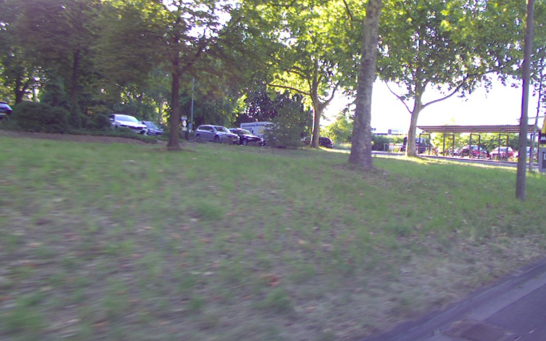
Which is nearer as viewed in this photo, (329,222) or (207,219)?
(207,219)

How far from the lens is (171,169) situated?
7.92 metres

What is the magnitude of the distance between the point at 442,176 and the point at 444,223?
228 inches

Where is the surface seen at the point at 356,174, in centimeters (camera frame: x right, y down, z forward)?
(194, 9, 1033)

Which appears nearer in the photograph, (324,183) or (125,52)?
(324,183)

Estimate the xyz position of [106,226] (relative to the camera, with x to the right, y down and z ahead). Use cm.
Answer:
(-183, 59, 513)

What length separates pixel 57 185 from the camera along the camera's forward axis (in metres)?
6.08

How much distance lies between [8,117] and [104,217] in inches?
838

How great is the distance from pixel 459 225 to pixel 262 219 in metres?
3.50

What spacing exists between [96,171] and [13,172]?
111 cm

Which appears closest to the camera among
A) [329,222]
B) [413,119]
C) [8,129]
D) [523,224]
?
[329,222]

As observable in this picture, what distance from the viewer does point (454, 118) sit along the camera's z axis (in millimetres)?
52023

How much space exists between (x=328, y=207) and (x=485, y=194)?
489 cm

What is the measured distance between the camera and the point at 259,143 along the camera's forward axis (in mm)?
36931

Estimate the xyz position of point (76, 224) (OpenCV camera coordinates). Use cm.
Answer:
(-209, 55, 498)

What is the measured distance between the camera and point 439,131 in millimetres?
52379

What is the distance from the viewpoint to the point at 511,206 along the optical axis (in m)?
9.43

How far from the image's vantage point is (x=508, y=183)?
13740 mm

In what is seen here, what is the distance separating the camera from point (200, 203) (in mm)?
6054

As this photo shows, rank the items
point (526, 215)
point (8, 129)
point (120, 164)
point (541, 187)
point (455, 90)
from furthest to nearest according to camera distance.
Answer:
point (455, 90)
point (8, 129)
point (541, 187)
point (526, 215)
point (120, 164)

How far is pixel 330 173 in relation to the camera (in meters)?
10.3

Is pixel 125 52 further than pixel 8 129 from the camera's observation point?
No

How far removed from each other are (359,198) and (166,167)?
3429 mm
